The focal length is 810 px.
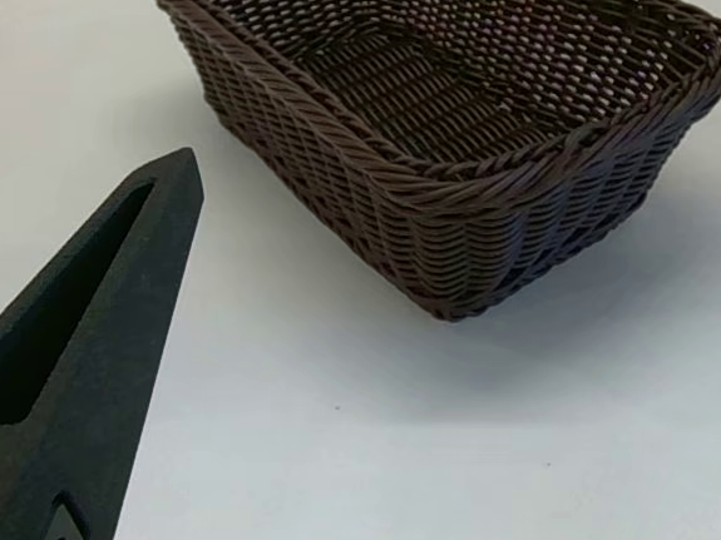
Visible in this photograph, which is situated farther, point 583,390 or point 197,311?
point 197,311

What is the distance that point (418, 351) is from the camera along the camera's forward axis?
0.357 meters

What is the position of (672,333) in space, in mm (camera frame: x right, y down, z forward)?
(139, 28, 351)

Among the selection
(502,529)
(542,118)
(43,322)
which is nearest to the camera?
(43,322)

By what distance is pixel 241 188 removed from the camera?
17.83 inches

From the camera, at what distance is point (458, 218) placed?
11.97 inches

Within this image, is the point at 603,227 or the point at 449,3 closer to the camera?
the point at 603,227

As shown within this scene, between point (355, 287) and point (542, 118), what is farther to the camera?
point (542, 118)

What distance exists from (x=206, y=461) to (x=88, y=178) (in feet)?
0.704

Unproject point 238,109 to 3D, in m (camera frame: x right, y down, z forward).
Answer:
(-0.065, -0.088, 0.442)

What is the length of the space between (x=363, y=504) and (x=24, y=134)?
1.101 feet

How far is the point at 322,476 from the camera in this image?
316mm

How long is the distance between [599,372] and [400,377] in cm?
8.4

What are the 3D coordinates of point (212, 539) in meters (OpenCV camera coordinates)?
(-0.051, 0.095, 0.302)

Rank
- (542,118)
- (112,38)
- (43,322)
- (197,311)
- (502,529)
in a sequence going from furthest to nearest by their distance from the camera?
(112,38) → (542,118) → (197,311) → (502,529) → (43,322)

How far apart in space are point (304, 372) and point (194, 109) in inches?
9.24

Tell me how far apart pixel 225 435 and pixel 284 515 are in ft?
0.148

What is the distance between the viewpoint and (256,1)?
0.497 meters

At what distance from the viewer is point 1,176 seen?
0.479 meters

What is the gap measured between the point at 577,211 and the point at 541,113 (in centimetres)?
12.6

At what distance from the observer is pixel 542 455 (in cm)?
31.3

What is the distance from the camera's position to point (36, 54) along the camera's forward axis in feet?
1.924

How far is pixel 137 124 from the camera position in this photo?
50.8 centimetres
